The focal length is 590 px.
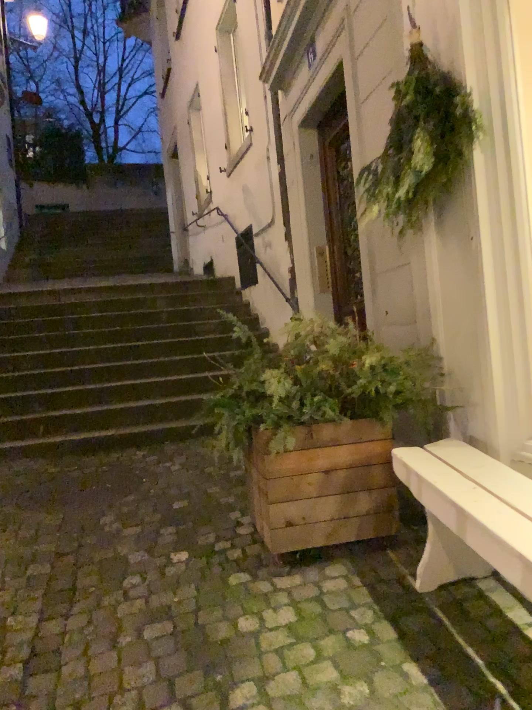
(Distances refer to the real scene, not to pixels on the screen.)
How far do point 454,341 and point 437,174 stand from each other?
0.63m

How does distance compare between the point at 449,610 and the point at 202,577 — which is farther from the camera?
the point at 202,577

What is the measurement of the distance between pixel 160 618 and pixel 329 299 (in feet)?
8.17

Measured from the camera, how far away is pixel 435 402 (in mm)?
2416

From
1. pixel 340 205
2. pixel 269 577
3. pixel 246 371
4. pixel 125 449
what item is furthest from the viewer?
pixel 125 449

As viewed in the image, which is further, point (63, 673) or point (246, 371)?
point (246, 371)

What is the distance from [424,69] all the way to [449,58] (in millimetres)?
97

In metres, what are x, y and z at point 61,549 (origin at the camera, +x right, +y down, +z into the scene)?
(-0.95, 0.94, 2.74)

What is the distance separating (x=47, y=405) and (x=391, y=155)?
385 cm

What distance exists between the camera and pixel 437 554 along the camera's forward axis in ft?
6.85

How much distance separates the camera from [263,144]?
4.96 metres

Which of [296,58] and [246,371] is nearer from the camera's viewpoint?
[246,371]

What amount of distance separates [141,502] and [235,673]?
1.64 meters

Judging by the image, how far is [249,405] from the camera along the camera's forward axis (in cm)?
243

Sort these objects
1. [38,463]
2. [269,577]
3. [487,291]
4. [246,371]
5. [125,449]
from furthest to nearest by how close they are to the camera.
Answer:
[125,449]
[38,463]
[246,371]
[269,577]
[487,291]

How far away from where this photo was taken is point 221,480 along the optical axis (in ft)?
11.5

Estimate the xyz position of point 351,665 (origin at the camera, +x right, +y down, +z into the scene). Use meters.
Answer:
(0.25, 0.92, 1.71)

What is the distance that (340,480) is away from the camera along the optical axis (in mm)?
2293

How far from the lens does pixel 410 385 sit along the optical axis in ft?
7.50

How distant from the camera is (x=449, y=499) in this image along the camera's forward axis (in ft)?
5.58

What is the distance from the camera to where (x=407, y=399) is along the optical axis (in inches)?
89.3

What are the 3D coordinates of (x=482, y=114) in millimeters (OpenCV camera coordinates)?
(733, -787, 1991)

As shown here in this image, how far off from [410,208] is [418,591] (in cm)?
136
